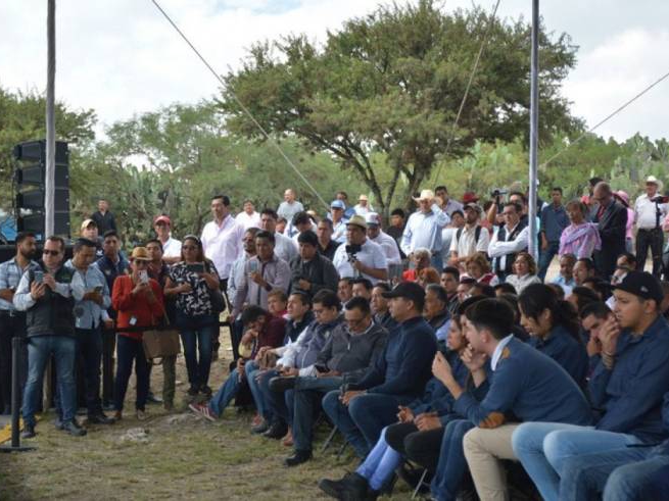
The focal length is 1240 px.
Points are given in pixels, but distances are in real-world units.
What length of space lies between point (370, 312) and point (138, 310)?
124 inches

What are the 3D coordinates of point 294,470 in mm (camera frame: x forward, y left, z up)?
(8949, 288, -1595)

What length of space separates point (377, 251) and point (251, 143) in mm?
28799

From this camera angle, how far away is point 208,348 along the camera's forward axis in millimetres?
11910

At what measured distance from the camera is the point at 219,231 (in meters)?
14.6

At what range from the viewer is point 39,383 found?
1059 centimetres

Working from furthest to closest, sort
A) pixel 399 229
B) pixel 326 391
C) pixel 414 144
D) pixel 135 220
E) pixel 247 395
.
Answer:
1. pixel 135 220
2. pixel 414 144
3. pixel 399 229
4. pixel 247 395
5. pixel 326 391

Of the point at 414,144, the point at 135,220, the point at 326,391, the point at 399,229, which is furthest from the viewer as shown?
the point at 135,220

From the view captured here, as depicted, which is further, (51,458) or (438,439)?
(51,458)

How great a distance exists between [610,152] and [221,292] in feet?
208

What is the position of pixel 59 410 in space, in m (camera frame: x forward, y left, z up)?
(11.12, 2.48, -1.45)

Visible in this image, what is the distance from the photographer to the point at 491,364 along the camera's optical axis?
22.3ft

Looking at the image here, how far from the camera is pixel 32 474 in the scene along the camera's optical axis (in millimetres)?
9109

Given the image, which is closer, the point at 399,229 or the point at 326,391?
the point at 326,391

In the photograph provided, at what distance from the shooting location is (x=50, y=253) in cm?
1061

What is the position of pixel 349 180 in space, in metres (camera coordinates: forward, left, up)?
(45.25, -0.56, 2.57)

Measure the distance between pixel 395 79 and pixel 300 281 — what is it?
20.7 metres

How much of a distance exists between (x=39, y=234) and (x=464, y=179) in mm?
46079

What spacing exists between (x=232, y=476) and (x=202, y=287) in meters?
3.16

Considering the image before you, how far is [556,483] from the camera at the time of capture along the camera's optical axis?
6.23 m

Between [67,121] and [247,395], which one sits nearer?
[247,395]

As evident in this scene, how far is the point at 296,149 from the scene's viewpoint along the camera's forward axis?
40232 mm

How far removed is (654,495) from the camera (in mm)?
5444
